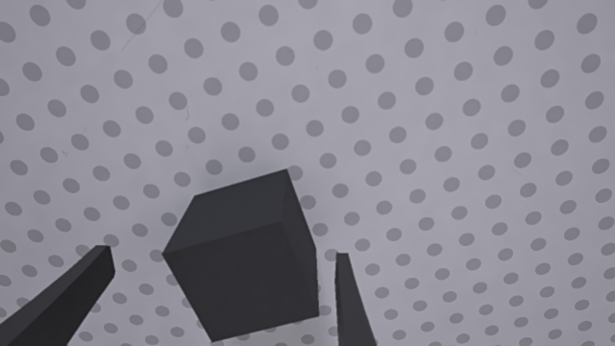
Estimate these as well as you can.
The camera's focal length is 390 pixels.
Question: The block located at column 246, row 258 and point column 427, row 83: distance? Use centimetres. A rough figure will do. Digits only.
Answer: 9

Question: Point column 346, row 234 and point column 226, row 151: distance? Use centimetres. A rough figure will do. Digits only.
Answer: 6

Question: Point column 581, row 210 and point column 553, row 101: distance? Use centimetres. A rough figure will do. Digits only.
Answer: 5

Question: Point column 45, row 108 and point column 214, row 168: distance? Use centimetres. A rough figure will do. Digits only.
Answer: 6

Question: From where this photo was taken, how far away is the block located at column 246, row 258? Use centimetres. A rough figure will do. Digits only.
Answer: 12

